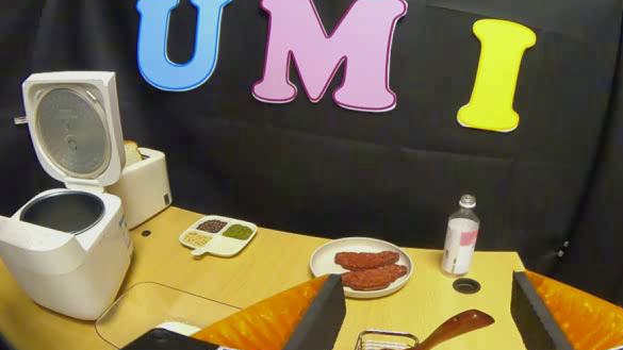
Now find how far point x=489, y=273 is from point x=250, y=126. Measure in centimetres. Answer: 66.4 cm.
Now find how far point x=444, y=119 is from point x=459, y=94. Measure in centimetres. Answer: 7.6 cm.
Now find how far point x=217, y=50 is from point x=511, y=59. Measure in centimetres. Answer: 73.0 cm.
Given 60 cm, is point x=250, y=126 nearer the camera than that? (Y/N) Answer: N.
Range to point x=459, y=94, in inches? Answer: 27.6 in.
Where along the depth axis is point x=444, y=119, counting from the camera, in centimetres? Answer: 72.7 cm.
